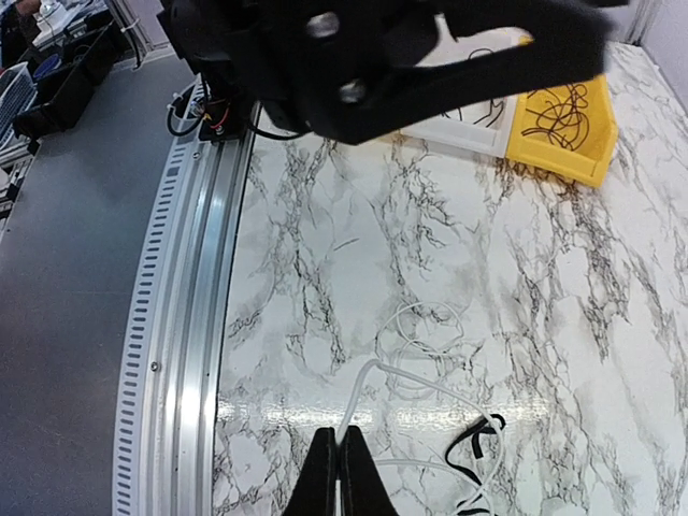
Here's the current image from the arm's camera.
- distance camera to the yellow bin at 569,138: 38 cm
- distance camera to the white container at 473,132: 37 cm
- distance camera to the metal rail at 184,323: 37 cm
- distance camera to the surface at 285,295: 36 cm
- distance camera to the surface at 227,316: 36 cm
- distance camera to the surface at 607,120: 32 cm
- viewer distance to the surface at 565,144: 38 cm
